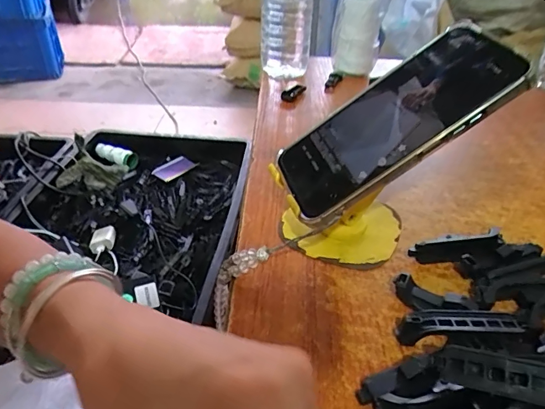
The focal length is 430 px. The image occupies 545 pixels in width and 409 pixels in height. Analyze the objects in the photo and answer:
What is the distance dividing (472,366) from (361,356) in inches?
2.38

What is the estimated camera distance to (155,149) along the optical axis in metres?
1.069

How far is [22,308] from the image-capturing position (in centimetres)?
22.1

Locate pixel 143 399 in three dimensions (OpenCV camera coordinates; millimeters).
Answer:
(-40, 62, 137)

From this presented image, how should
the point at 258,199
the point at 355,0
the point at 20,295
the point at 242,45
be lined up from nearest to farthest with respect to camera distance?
the point at 20,295, the point at 258,199, the point at 355,0, the point at 242,45

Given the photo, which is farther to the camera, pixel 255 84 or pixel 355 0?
pixel 255 84

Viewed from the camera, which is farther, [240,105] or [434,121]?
[240,105]

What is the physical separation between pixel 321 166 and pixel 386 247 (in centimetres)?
8.4

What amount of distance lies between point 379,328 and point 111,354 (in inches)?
6.75

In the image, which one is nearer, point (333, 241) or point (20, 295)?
point (20, 295)

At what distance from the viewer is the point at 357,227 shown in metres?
0.335

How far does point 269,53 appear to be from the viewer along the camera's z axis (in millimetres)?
589

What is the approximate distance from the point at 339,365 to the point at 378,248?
106 mm

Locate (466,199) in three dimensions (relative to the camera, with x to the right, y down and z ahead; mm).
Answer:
(175, -4, 387)

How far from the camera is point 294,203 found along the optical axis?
0.946 feet

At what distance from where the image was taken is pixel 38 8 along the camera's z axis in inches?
81.63

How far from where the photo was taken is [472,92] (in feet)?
0.874

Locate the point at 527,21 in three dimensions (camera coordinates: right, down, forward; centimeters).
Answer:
(56.2, -40.5, 93.9)

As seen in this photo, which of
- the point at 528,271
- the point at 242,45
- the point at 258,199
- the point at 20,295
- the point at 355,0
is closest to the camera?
the point at 20,295

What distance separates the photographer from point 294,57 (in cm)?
58.2

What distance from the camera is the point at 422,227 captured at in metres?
0.358

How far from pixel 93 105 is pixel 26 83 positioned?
1.553ft

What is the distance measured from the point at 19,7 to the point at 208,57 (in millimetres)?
910
